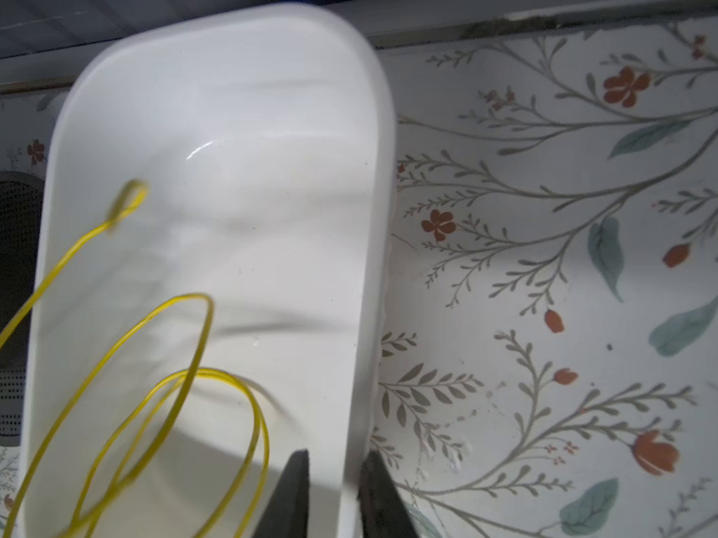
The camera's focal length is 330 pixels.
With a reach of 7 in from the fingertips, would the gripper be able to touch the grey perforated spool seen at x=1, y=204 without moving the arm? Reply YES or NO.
NO

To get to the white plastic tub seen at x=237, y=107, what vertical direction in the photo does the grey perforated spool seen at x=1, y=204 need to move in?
up

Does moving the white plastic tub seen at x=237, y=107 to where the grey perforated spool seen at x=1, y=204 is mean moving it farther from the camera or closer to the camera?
farther

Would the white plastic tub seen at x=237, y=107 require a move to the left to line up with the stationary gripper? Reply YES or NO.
NO

